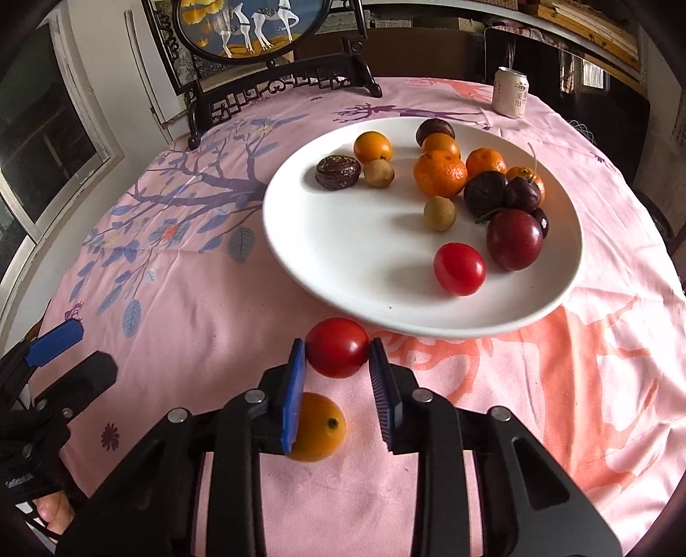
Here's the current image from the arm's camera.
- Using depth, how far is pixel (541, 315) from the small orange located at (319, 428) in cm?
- Around 12.1 centimeters, point to point.
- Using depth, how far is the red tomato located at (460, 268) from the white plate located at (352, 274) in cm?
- Around 6.8 centimeters, point to point.
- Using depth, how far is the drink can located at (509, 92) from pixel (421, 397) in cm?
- Around 48.6 centimeters, point to point.
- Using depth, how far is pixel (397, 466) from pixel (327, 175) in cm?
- Around 21.7 centimeters, point to point.
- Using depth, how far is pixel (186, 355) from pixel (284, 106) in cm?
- Around 48.2 centimeters, point to point.
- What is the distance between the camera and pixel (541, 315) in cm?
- About 10.5 centimeters from the camera.
